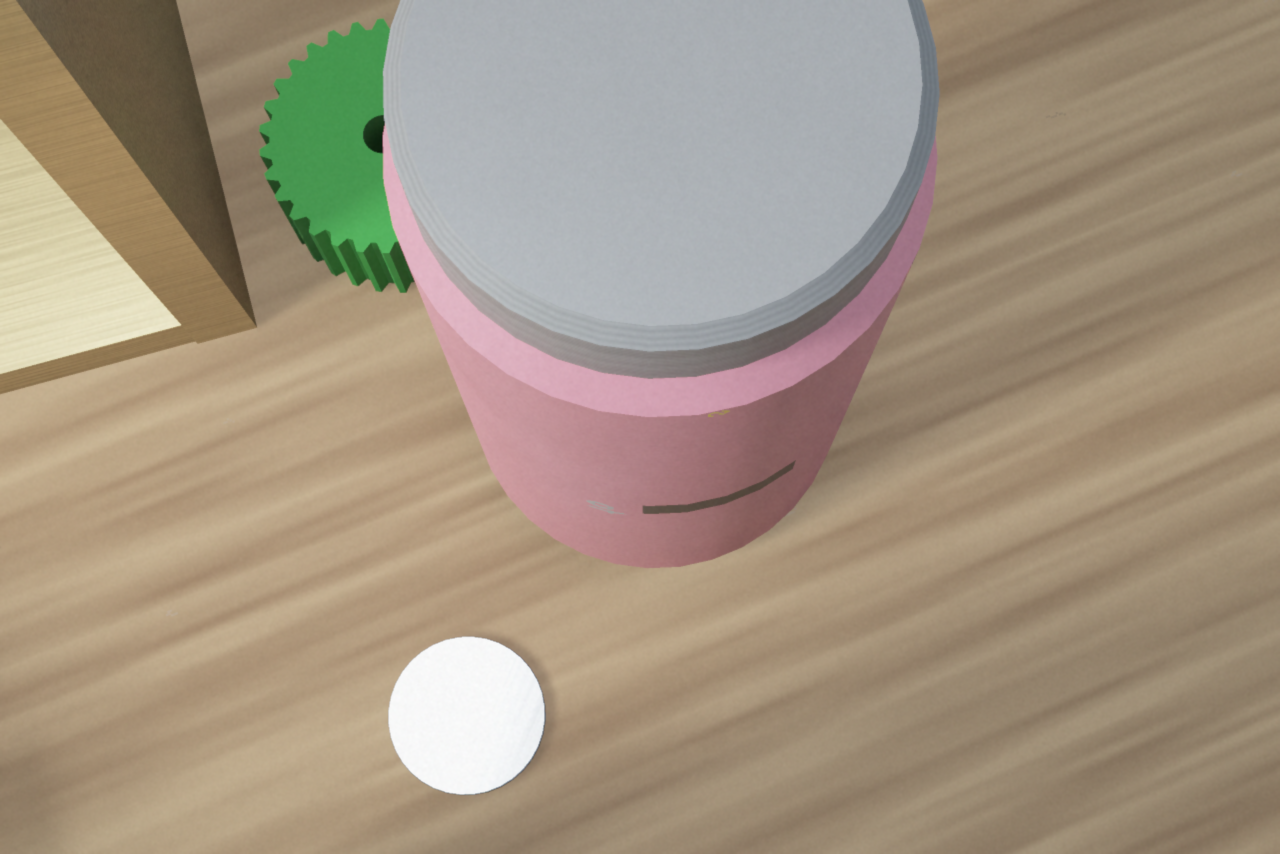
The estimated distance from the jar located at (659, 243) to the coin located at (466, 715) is fourteen centimetres.
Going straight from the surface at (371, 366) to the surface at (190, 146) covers five centimetres.
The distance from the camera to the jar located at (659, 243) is nineteen centimetres.
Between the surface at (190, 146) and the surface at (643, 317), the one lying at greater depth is the surface at (190, 146).
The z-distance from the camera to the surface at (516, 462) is twenty-six centimetres.
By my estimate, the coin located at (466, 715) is thirty-one centimetres from the camera.
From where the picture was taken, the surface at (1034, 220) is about thirty-three centimetres away.
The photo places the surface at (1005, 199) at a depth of thirty-three centimetres.
